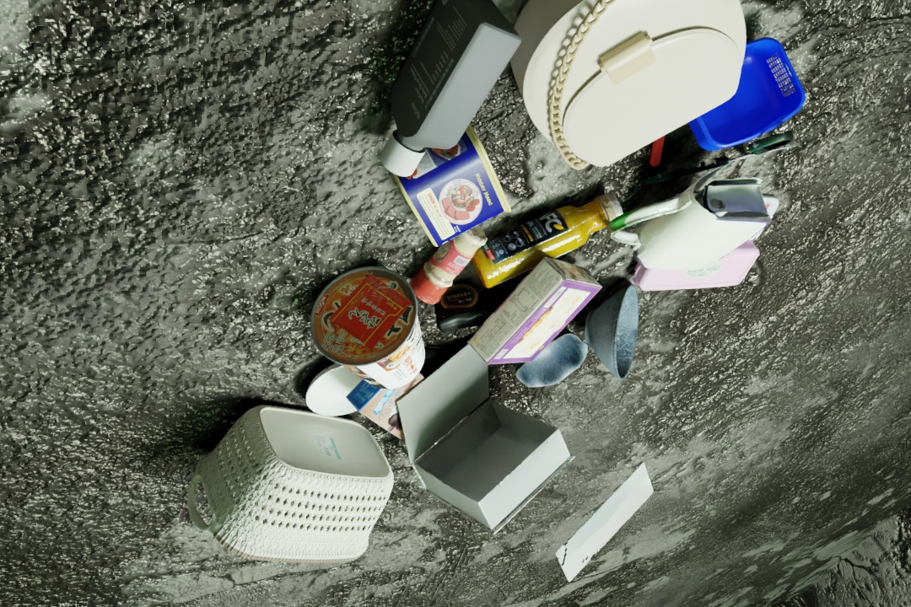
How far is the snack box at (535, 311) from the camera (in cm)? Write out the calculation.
Endpoints: (579, 267), (490, 364)
Physical size ≈ 16.6 cm
Apparent size = √((579 − 490)² + (364 − 267)²) = 132 px
Focal length ≈ 770 px
Distance from the camera = focal length × physical size / apparent size = 770 × 16.6 / 132 = 96.8 cm
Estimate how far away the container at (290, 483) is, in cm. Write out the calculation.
Endpoints: (189, 483), (394, 483)
Physical size ≈ 26.9 cm
Apparent size = 394 − 189 = 205 px
Distance from the camera = focal length × physical size / apparent size = 770 × 26.9 / 205 = 101.0 cm
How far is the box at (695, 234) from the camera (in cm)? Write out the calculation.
Endpoints: (613, 234), (772, 216)
Physical size ≈ 22.4 cm
Apparent size = √((772 − 613)² + (234 − 216)²) = 160 px
Distance from the camera = focal length × physical size / apparent size = 770 × 22.4 / 160 = 107.8 cm
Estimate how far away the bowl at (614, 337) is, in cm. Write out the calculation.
Endpoints: (626, 284), (619, 378)
Physical size ≈ 13.6 cm
Apparent size = √((626 − 619)² + (378 − 284)²) = 94 px
Distance from the camera = focal length × physical size / apparent size = 770 × 13.6 / 94 = 111.4 cm
